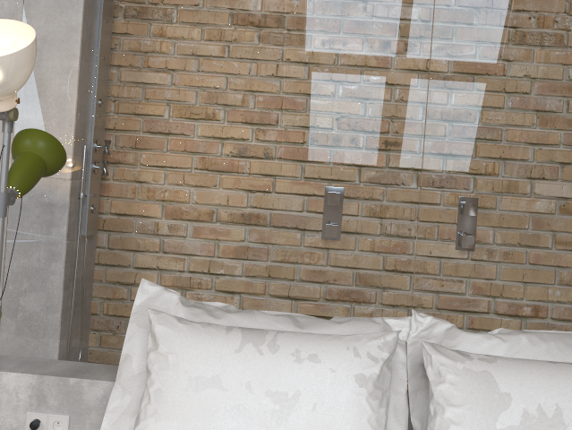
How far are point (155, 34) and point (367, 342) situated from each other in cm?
128

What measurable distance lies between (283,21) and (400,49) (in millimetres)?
407

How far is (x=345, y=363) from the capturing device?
2.16 m

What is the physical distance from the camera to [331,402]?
82.8 inches

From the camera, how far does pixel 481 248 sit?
265 cm

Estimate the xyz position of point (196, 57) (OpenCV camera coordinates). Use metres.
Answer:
(-0.31, -0.54, 2.69)

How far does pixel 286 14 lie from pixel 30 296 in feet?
4.29

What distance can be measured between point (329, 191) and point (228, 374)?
80cm

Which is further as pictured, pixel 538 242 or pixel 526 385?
pixel 538 242

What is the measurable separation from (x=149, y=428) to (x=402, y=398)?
74cm

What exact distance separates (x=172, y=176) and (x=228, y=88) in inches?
14.0

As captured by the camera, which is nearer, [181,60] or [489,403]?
[489,403]

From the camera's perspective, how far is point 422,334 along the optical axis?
2.45 meters

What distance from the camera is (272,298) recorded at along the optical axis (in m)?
2.71

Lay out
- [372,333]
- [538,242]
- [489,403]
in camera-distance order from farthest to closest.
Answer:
1. [538,242]
2. [372,333]
3. [489,403]

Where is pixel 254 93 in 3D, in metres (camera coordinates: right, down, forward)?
(-0.11, -0.41, 2.68)

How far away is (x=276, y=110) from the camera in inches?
106

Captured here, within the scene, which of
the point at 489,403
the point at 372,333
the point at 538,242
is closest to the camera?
the point at 489,403

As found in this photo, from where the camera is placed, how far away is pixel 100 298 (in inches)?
108

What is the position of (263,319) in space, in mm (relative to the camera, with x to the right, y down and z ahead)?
(-67, 313, 2411)

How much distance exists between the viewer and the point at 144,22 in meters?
2.70

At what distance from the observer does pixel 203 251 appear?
8.92 feet
